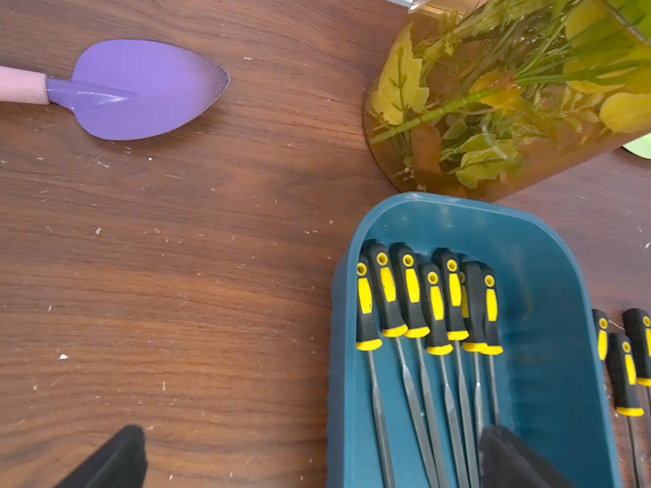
How far apart are the fingertips and the purple trowel?
A. 17.3 inches
B. 9.4 inches
B

